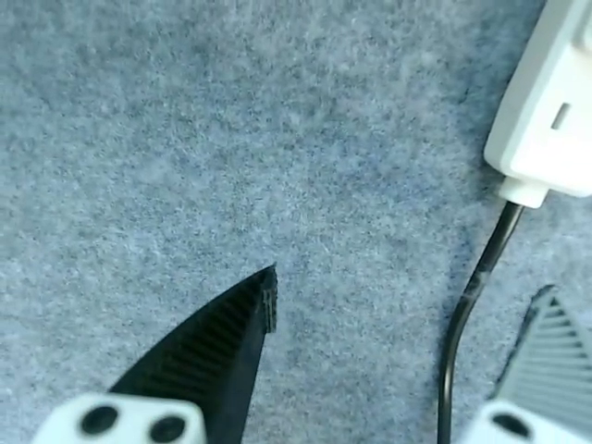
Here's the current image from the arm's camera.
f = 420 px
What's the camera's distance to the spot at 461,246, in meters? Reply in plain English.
Relative to the camera, the spot at 461,246 sits at a depth of 0.145 meters.
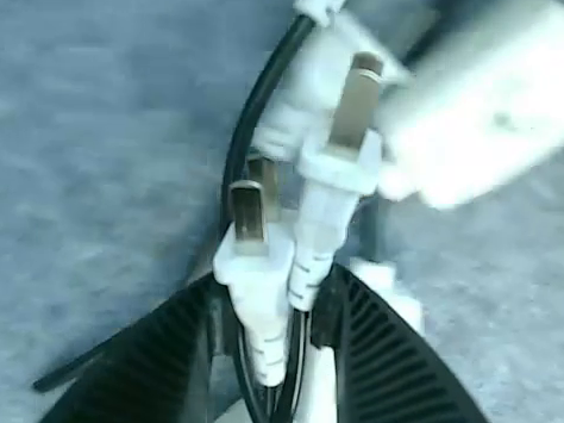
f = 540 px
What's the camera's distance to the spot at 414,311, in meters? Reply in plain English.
Relative to the camera, the spot at 414,311 sits at a depth of 0.160 meters.
